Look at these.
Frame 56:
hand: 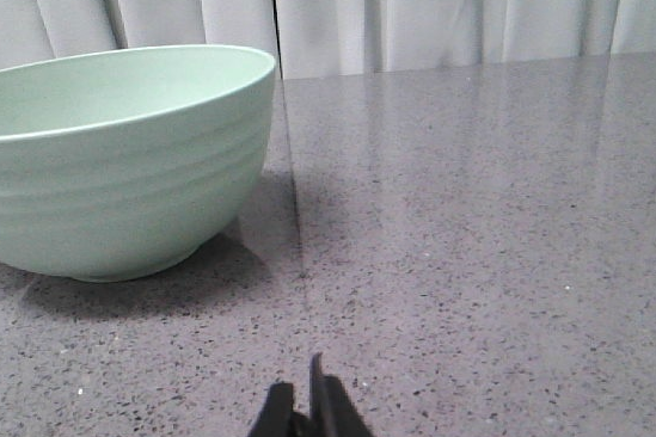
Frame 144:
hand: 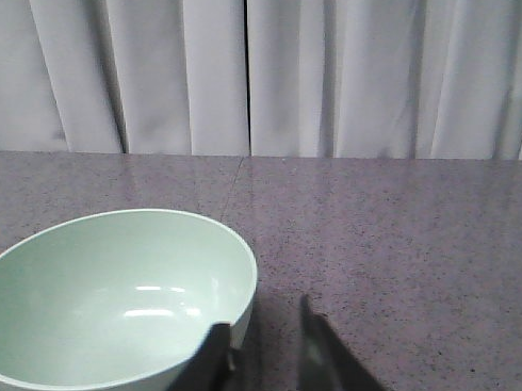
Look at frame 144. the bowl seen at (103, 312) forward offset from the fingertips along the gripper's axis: 28.8 cm
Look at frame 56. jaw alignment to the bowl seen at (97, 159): 8.2 cm left; 2.8 cm up
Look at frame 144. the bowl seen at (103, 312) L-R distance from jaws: 13.6 cm left
